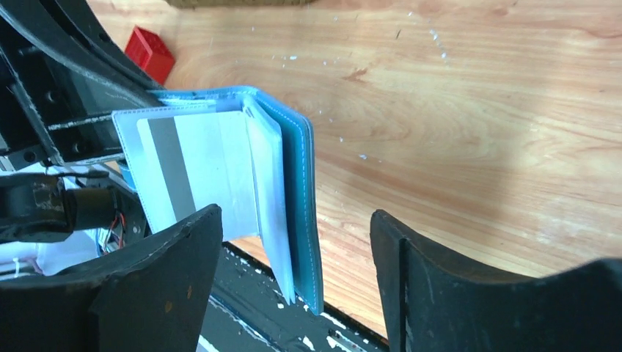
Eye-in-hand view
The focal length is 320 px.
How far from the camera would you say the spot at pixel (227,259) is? Roughly 36.1 cm.
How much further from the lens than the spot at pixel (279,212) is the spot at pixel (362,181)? Roughly 13.2 cm.
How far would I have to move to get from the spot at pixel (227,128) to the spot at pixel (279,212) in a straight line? Roughly 5.2 cm.
